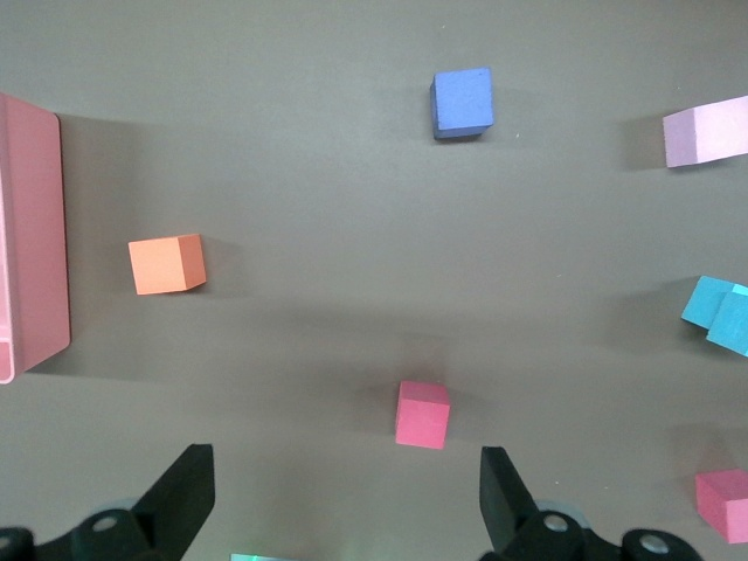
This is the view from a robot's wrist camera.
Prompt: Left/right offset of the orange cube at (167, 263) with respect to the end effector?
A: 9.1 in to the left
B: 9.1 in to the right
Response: A: 9.1 in to the left

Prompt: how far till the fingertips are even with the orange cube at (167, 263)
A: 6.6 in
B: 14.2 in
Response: B: 14.2 in

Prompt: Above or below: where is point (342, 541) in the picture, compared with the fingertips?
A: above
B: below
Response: B: below

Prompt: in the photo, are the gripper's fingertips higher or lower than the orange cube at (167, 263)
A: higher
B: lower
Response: B: lower

